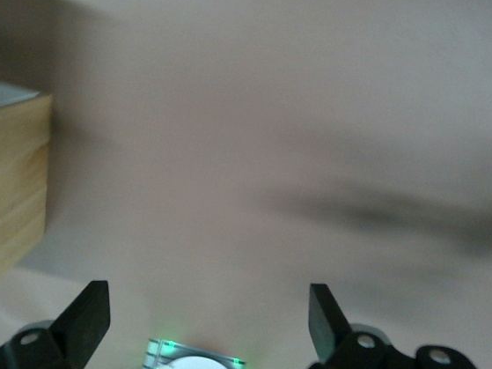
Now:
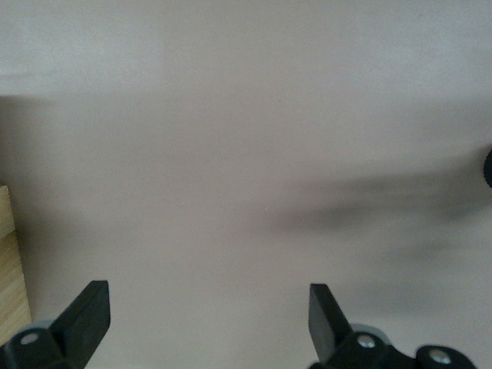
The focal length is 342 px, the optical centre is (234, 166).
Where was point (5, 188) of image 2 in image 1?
[51, 96]
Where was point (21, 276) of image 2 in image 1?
[45, 186]
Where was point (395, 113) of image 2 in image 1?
[461, 140]
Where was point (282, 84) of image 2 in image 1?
[363, 78]
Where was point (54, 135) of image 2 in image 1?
[113, 57]
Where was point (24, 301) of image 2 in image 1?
[42, 210]
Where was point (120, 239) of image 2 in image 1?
[151, 179]
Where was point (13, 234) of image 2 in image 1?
[46, 146]
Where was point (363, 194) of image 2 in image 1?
[397, 206]
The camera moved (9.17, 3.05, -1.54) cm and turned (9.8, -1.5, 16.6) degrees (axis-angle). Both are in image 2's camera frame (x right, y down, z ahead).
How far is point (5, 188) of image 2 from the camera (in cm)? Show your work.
In image 1: (51, 96)
Lens distortion: small
Without the rotation = (51, 96) rotated by (-9.8, 1.5, -16.6) degrees = (60, 208)
Disparity in x = 60 - 5 = 55 px
Pixels from centre = 60 - 234 = -174 px
Depth = (focal length · move right - pixels from centre · move ahead) / disparity = (342 · 9.17 - (-174) · (-1.54)) / 55 = (3136.14 - 267.96) / 55 = 2868.18 / 55 = 52.1 cm
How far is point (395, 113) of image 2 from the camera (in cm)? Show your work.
In image 1: (461, 140)
Lens distortion: small
Without the rotation = (461, 140) rotated by (-9.8, 1.5, -16.6) degrees = (462, 132)
Disparity in x = 462 - 395 = 67 px
Pixels from centre = 462 - 234 = 228 px
Depth = (focal length · move right - pixels from centre · move ahead) / disparity = (342 · 9.17 - 228 · (-1.54)) / 67 = (3136.14 - (-351.12)) / 67 = 3487.26 / 67 = 52.0 cm
